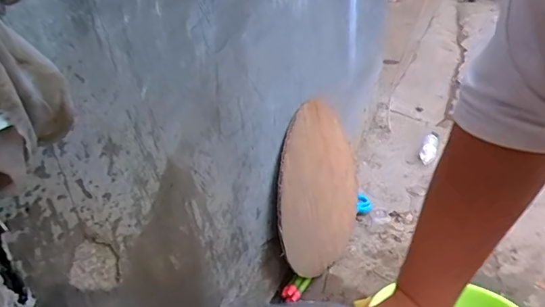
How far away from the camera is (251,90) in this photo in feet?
2.856

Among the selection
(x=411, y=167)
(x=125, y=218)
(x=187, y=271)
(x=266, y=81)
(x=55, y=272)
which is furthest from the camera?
(x=411, y=167)

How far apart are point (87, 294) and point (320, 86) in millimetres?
867

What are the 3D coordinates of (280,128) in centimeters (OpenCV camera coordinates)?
(2.1, -6.0, 102.5)

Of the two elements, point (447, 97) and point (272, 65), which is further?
point (447, 97)

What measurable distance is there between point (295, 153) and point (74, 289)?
65.5 centimetres

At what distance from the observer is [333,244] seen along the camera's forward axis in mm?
1293

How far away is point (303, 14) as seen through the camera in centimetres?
104.1

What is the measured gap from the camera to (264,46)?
88.4 cm

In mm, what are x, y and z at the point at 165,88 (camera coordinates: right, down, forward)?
(-158, -95, 617)

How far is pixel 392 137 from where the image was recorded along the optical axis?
188.9cm

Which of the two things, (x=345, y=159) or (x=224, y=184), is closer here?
(x=224, y=184)

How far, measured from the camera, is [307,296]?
3.835 feet

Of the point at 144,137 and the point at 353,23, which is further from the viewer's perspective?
the point at 353,23

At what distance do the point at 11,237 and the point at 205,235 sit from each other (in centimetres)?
38.9

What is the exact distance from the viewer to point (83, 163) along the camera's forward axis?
500 mm

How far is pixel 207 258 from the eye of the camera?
80.1 centimetres

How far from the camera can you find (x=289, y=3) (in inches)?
37.52

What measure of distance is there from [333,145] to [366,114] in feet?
2.411

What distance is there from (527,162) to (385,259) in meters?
1.055

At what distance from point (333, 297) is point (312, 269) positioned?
0.095 m

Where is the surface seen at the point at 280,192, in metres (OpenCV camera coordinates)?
(0.020, 0.094, 1.010)

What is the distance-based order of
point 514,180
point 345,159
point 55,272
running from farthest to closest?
point 345,159 → point 55,272 → point 514,180
